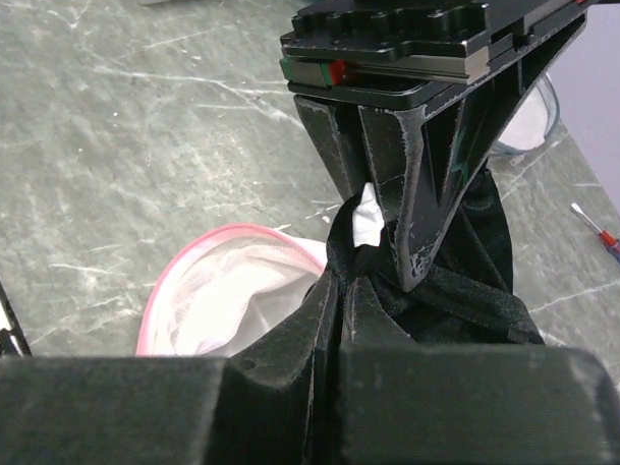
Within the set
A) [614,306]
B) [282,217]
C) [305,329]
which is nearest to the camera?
[305,329]

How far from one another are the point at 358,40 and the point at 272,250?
9.41 inches

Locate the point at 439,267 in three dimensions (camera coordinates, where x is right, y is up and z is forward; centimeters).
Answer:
(5.5, -1.5, 18.1)

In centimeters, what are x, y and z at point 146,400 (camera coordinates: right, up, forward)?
(-1.2, -1.2, 3.3)

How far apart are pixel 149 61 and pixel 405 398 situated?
1.524 ft

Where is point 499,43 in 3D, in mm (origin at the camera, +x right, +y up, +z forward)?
(54, 54, 120)

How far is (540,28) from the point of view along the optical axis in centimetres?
12.8

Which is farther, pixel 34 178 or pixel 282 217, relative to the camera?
pixel 282 217

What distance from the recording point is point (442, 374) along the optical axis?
0.03 m

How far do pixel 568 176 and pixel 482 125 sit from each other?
21.36 inches

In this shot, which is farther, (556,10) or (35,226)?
(35,226)

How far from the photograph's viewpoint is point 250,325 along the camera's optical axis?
1.240ft

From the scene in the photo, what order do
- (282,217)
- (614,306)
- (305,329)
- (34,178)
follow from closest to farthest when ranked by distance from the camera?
(305,329), (34,178), (282,217), (614,306)

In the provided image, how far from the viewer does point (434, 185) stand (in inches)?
5.79

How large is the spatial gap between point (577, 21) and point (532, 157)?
19.20 inches

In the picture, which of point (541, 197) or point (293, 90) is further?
point (541, 197)

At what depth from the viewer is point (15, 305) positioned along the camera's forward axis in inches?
13.14

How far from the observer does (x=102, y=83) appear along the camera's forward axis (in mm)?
410

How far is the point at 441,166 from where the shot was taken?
0.468 feet

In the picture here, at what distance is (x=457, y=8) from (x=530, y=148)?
486mm

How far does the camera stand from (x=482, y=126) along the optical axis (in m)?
0.15

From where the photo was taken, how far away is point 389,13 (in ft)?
0.37

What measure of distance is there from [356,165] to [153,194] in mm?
279
